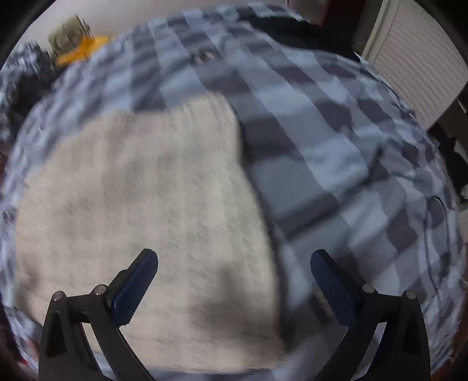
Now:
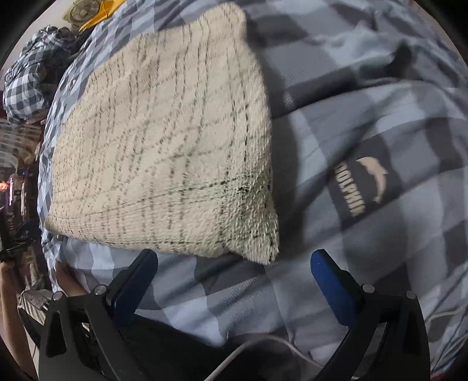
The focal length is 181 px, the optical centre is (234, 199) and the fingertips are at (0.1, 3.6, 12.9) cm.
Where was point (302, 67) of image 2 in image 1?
[289, 193]
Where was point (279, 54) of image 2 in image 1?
[267, 174]
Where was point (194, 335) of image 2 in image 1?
out of view
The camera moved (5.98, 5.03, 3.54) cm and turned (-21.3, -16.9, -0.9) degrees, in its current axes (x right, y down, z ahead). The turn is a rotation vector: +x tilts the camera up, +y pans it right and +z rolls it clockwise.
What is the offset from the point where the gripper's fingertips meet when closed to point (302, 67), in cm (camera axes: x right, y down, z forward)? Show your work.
Match in image 1: (289, 193)
Lens distortion: too large to triangulate
Estimated depth ≈ 13.7 cm
Right of the camera ≈ 6.9 cm
Down from the camera ≈ -13.2 cm
Offset = (right, down, depth) - fingertips = (6.9, -13.2, 13.7) - (0.1, 3.6, 12.9) = (6.8, -16.8, 0.8) cm
Would closing now pinch that exact spot? no
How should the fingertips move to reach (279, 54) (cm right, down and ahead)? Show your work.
Match in image 1: (267, 174)
Lens distortion: too large to triangulate
Estimated depth ≈ 14.8 cm
Right of the camera ≈ 5.0 cm
Down from the camera ≈ -16.0 cm
Offset = (right, down, depth) - fingertips = (5.0, -16.0, 14.8) - (0.1, 3.6, 12.9) = (4.9, -19.6, 1.9) cm
Would closing now pinch that exact spot? no
